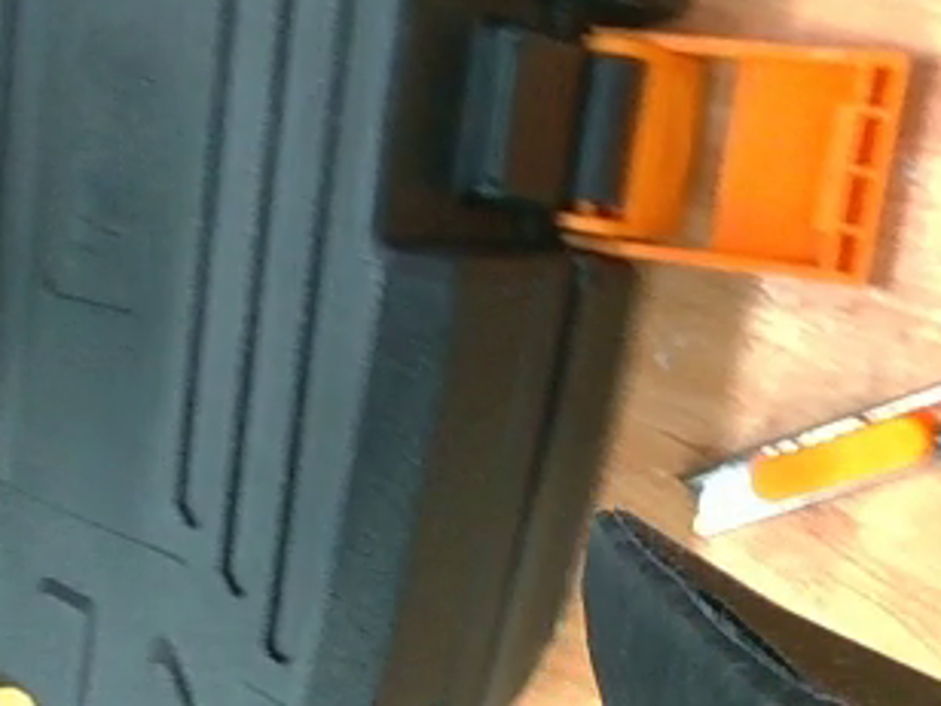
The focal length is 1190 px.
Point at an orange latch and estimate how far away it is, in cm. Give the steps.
Position in the image: (814, 111)
Edge pixels: (722, 266), (743, 41)
Apparent span = √((743 - 722)² + (266 - 41)²) = 226 px
Actual span ≈ 3.6 cm
Depth = focal length · actual span / apparent span = 1190 · 3.6 / 226 = 19.0 cm
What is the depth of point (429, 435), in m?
0.177
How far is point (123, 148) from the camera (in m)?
0.205
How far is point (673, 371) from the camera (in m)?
0.213
